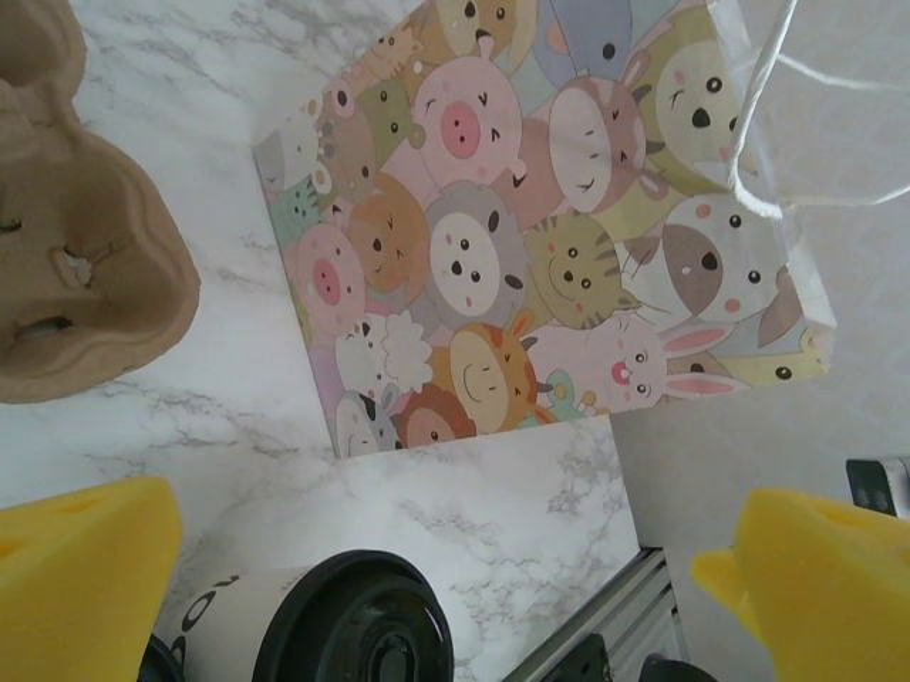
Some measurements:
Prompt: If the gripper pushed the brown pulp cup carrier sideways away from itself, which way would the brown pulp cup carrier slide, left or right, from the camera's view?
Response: left

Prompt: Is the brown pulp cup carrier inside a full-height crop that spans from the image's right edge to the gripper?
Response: no

